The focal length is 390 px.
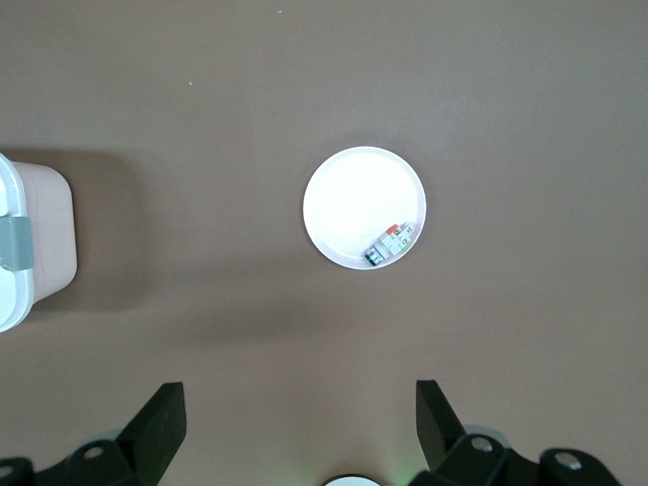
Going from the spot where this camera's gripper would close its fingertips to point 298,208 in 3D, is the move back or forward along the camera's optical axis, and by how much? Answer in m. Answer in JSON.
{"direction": "forward", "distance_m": 0.444}

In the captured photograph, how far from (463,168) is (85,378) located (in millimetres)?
709

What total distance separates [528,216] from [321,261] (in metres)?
0.328

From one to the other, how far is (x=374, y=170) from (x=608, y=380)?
521mm

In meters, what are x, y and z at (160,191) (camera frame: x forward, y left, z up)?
(0.608, 0.259, 0.082)

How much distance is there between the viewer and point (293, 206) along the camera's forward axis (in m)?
0.608

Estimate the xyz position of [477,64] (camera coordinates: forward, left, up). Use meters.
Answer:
(0.570, -0.221, 0.265)

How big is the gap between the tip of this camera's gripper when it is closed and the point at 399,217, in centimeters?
46.6

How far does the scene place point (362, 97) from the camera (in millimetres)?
581

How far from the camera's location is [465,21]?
22.10 inches

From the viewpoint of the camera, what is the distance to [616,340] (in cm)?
63.1

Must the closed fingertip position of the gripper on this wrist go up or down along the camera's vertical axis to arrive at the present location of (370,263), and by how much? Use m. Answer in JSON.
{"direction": "up", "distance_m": 0.030}

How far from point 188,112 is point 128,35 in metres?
0.140

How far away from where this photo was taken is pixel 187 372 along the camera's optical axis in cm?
65.5

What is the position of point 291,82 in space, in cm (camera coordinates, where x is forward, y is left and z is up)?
(57.9, 5.2, 24.1)

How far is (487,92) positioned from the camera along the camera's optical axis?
57.6 cm

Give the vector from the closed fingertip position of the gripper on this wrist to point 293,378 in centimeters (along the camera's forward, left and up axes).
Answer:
(48.9, 4.5, -16.3)

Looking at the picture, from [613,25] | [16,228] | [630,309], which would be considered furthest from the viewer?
[630,309]

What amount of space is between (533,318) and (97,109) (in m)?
0.756

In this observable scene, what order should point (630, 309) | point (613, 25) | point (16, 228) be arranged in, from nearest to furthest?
1. point (16, 228)
2. point (613, 25)
3. point (630, 309)

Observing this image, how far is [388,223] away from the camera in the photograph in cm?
60.4

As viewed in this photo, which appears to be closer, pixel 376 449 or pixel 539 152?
pixel 539 152

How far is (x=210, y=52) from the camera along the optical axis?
1.887 feet

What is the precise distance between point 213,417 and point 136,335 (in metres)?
0.191

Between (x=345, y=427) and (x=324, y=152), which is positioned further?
(x=345, y=427)

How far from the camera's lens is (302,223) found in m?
0.612
